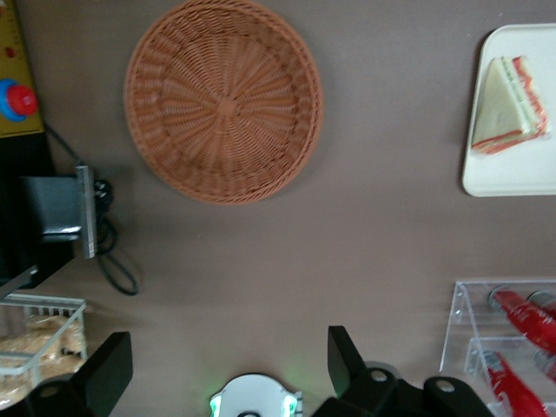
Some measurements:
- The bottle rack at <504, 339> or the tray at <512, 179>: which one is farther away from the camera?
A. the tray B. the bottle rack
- B. the bottle rack
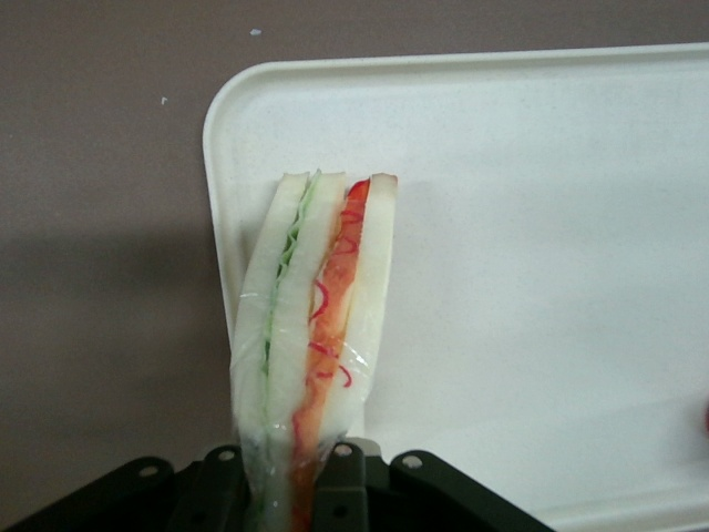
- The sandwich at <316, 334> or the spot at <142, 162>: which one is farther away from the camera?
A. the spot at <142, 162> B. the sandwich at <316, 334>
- A. the spot at <142, 162>
